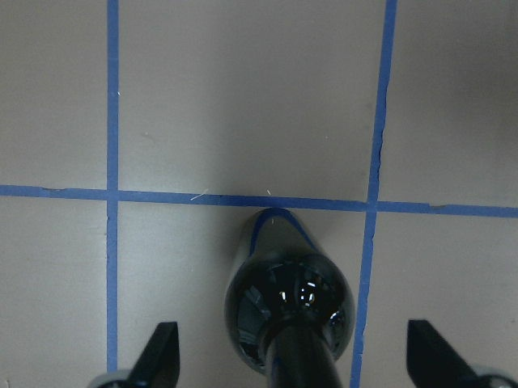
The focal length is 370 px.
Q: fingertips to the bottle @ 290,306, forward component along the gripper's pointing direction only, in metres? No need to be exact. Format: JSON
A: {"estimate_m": 0.02}
